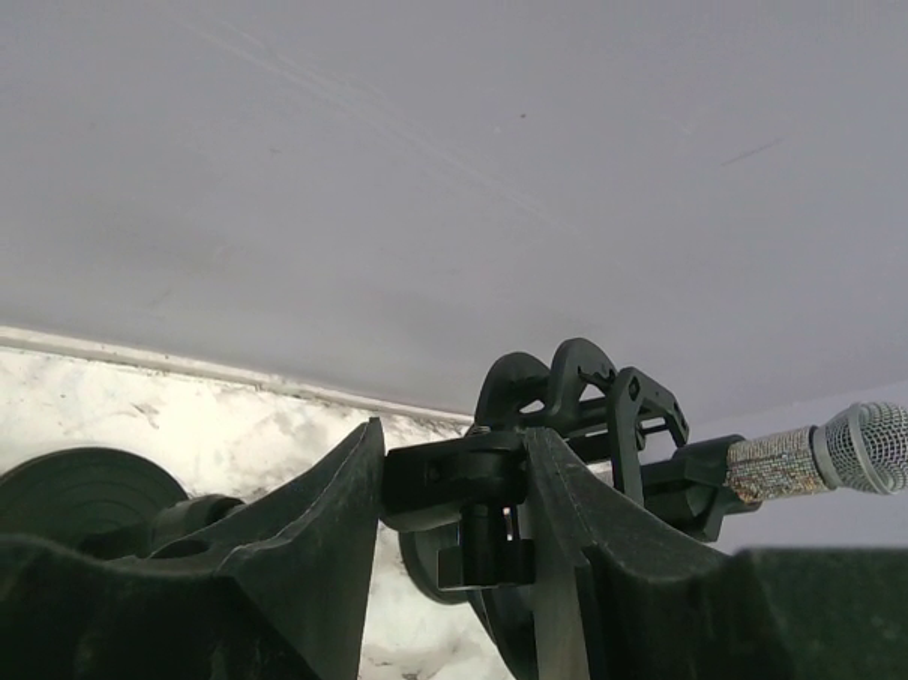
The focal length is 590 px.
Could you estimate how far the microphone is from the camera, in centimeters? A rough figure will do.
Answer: 31 centimetres.
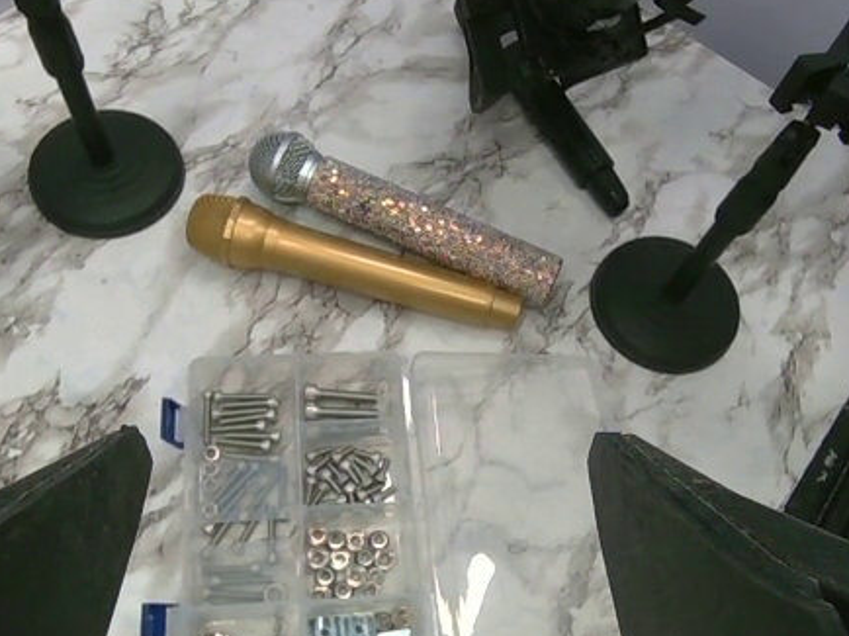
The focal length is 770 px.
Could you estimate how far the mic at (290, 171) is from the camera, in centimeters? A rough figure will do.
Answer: 54 centimetres.
